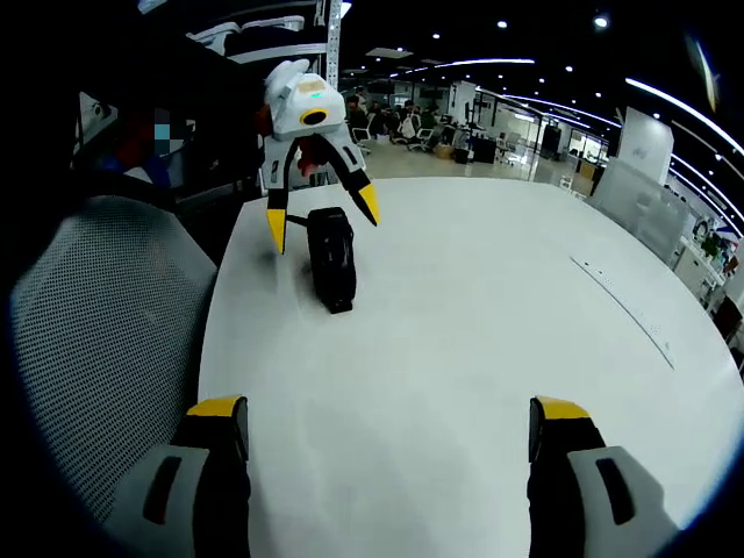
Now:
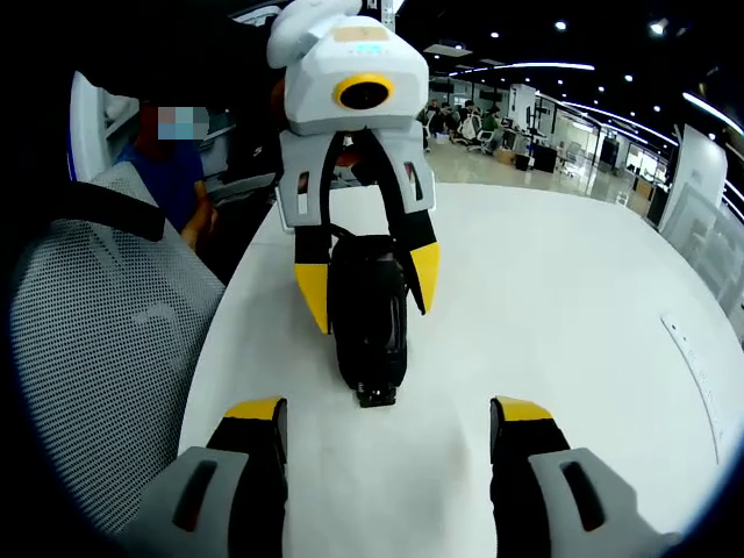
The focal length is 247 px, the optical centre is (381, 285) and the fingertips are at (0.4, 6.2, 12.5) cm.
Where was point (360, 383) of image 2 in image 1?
[330, 294]
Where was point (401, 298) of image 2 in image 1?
[349, 240]
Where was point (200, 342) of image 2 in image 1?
[203, 313]
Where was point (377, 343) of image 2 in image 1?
[336, 263]
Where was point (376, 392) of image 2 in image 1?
[340, 300]
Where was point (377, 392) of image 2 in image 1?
[341, 300]
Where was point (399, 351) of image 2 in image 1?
[350, 271]
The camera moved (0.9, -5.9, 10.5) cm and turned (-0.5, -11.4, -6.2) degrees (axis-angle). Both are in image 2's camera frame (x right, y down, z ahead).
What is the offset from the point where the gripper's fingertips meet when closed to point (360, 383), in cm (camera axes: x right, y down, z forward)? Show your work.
Same point in image 1: (330, 294)
Lens distortion: too large to triangulate
Depth by eye ≈ 15.0 cm
Right of the camera ≈ -1.4 cm
Down from the camera ≈ 6.3 cm
From the fingertips = (right, down, depth) − fingertips = (-1.4, 6.3, 15.0) − (0.4, 6.2, 12.5) = (-1.8, 0.1, 2.5) cm
Between the fingers? no
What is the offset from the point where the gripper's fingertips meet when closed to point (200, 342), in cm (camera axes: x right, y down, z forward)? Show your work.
Same point in image 1: (203, 313)
Lens distortion: noticeable, but triangulation still works here
Without the rotation = (203, 313) rotated by (0.5, 11.4, 6.2) degrees = (268, 293)
Disparity in x = 268 − 200 = 68 px
Pixels from centre = 268 − 381 = -113 px
Depth = (focal length × move right − pixels from centre × move ahead) ÷ disparity = (247 × 0.9 − (-113) × 10.5) ÷ 68 = (222.3 − (-1186.5)) ÷ 68 = 1408.8 ÷ 68 = 20.7 cm
Right of the camera ≈ -19.5 cm
Down from the camera ≈ 6.1 cm
From the fingertips = (right, down, depth) − fingertips = (-19.5, 6.1, 20.7) − (0.4, 6.2, 12.5) = (-19.9, -0.1, 8.2) cm
Between the fingers? no
